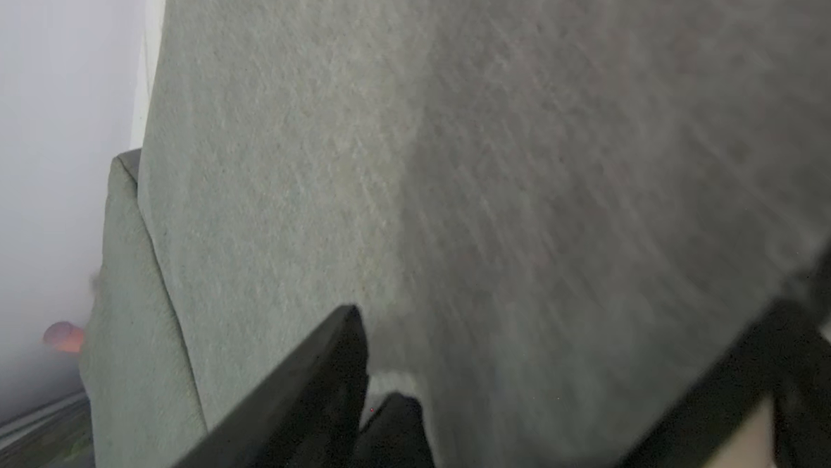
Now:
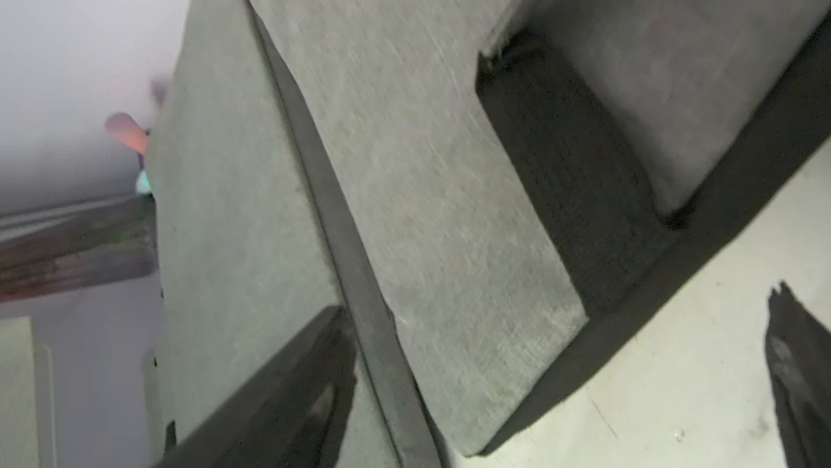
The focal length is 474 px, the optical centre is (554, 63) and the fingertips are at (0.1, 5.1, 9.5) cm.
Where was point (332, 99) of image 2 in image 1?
[213, 360]
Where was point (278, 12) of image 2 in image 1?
[164, 261]
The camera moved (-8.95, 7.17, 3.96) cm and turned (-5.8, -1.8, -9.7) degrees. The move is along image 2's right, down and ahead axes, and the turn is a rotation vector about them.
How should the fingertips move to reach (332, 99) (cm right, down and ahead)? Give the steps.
Match in image 1: (213, 360)
Lens distortion: small, but non-square pixels can throw off triangulation
Estimated depth ≈ 22.6 cm
Right of the camera = (x - centre x) × depth / focal length = (332 - 554) × 22.6 / 474 = -10.6 cm
Down from the camera = (y - centre y) × depth / focal length = (99 - 63) × 22.6 / 474 = 1.7 cm
From the fingertips = (right, down, depth) - fingertips = (-10.6, 1.7, 22.6) - (0.1, 5.1, 9.5) = (-10.7, -3.4, 13.1) cm
If I closed now, would that point be between the fingertips? no
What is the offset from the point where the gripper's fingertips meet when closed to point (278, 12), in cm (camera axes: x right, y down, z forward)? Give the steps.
Match in image 1: (164, 261)
Lens distortion: small, but non-square pixels can throw off triangulation
Estimated depth ≈ 27.6 cm
Right of the camera ≈ -16.1 cm
Down from the camera ≈ -2.8 cm
From the fingertips = (right, down, depth) - fingertips = (-16.1, -2.8, 27.6) - (0.1, 5.1, 9.5) = (-16.2, -7.9, 18.1) cm
If I closed now, would that point be between the fingertips? no
